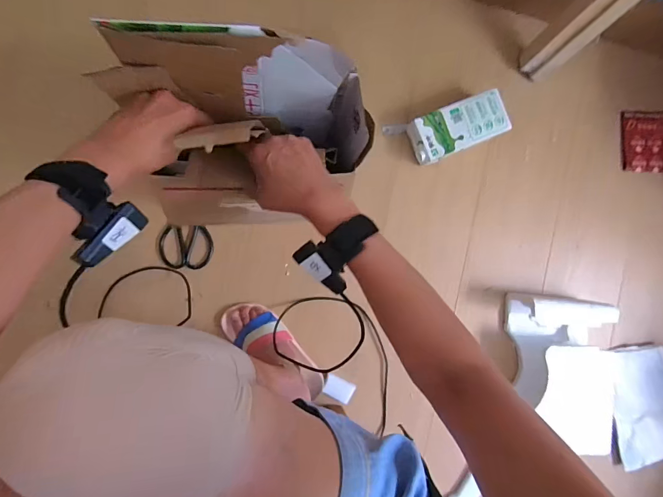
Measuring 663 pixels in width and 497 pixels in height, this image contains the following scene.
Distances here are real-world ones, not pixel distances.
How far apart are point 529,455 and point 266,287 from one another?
57.1 cm

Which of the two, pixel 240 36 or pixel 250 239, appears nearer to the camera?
pixel 240 36

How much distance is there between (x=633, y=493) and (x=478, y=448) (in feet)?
2.84

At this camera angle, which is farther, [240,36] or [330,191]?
[330,191]

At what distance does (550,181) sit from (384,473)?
0.74 meters

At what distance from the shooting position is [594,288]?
0.85 metres

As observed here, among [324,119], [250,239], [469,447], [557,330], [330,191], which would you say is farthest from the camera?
[557,330]

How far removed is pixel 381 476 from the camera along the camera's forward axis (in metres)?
0.38

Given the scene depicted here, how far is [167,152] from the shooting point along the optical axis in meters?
0.38

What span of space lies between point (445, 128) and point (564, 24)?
0.31 metres

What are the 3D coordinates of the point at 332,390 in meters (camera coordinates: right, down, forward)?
(0.002, 0.291, 0.754)

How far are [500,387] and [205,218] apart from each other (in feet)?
1.98

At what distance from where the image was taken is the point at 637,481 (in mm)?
832

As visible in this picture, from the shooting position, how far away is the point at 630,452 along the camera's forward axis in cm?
83.0

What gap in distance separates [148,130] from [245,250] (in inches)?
15.66

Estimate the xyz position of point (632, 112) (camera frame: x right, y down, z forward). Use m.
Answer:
(0.708, -0.320, 0.866)

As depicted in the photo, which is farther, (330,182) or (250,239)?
(250,239)

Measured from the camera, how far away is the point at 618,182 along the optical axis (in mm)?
861

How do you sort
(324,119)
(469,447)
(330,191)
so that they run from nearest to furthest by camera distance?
(469,447) → (330,191) → (324,119)

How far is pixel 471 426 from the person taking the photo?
0.30 metres

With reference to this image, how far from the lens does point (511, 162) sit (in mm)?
839

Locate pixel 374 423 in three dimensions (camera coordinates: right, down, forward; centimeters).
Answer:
(8.8, 35.9, 75.8)

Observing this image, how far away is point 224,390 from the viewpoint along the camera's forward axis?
11.09 inches
